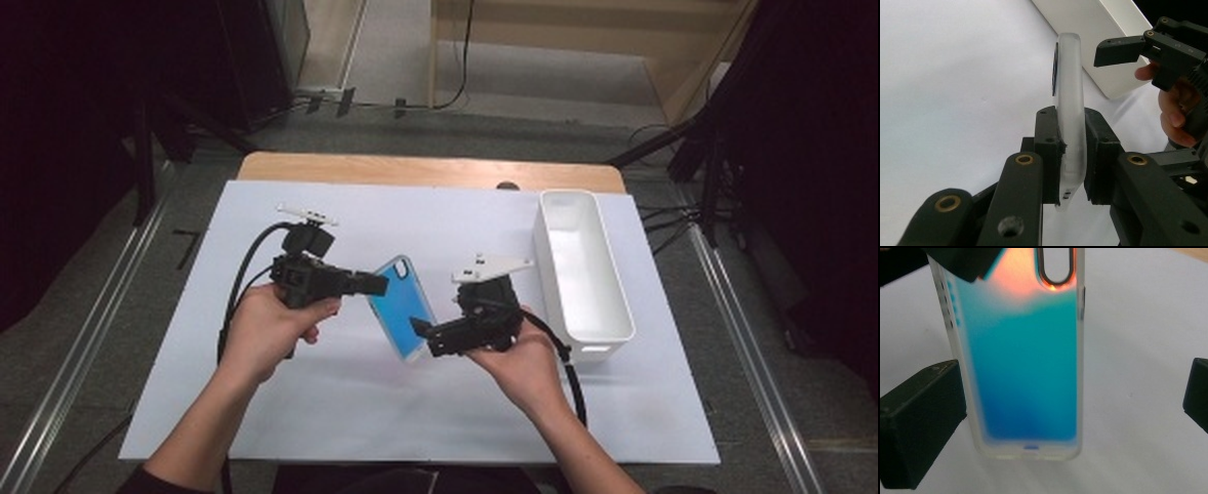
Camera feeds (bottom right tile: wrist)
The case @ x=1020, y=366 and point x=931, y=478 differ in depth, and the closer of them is the case @ x=1020, y=366.
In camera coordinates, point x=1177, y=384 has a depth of 21.8 cm.
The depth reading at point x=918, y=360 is 28.7 cm.
